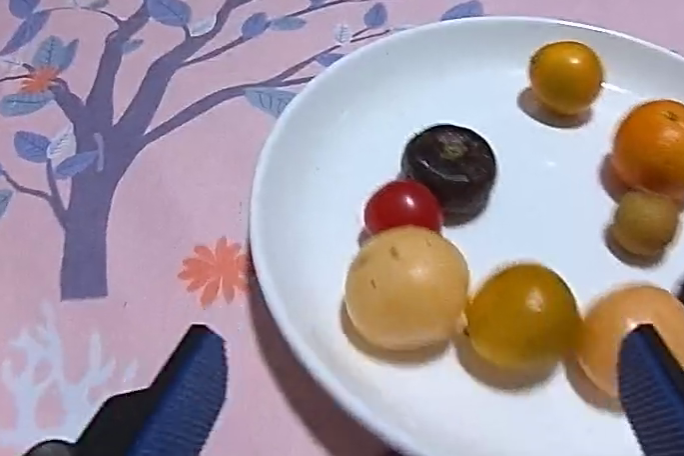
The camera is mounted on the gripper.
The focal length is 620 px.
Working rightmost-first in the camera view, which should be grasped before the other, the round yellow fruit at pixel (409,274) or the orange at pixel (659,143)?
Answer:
the orange
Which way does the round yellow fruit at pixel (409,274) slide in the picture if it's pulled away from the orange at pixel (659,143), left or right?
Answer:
left
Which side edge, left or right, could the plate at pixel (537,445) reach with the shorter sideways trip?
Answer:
right
